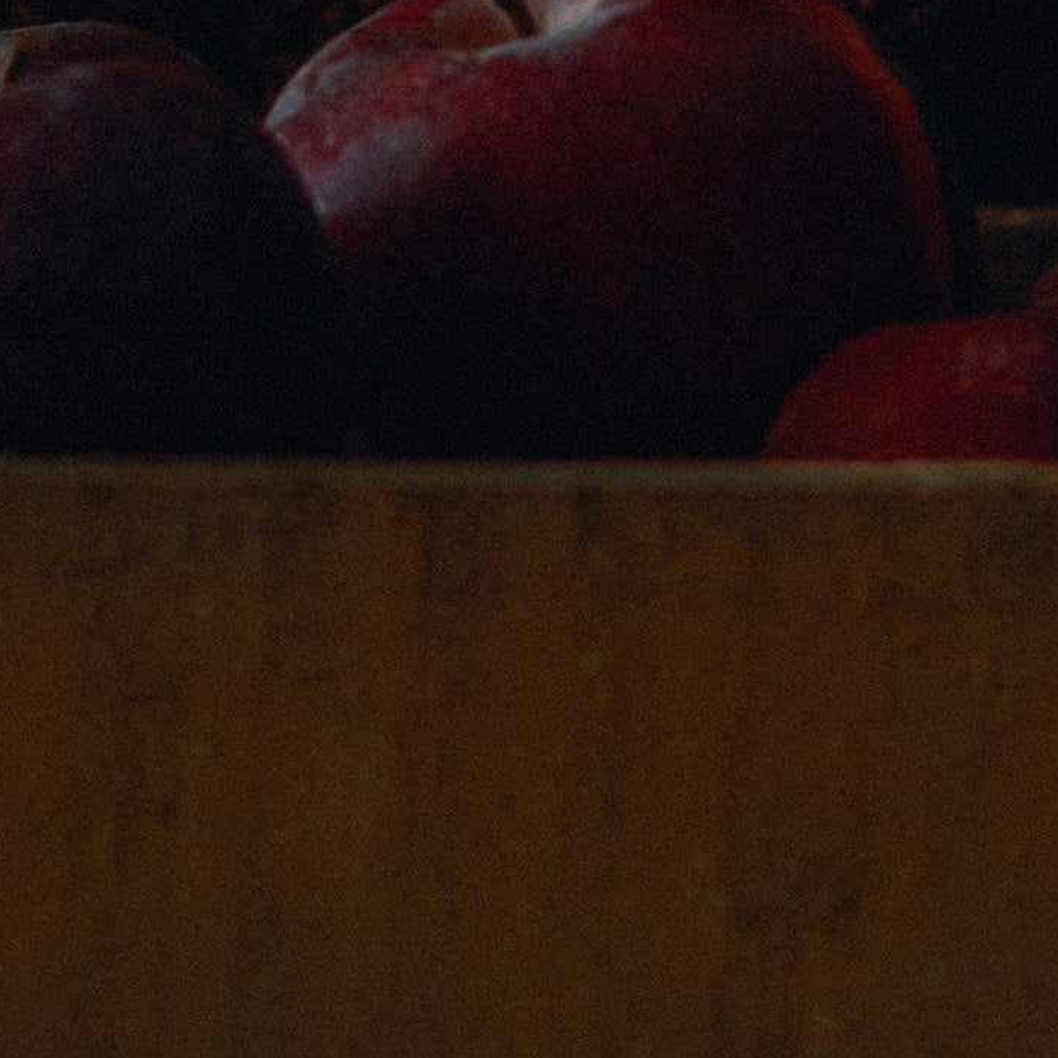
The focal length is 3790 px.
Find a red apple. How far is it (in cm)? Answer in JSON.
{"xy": [609, 198], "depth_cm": 46.4}
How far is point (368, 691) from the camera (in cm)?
39.2
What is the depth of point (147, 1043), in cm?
39.7
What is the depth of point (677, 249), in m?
0.461
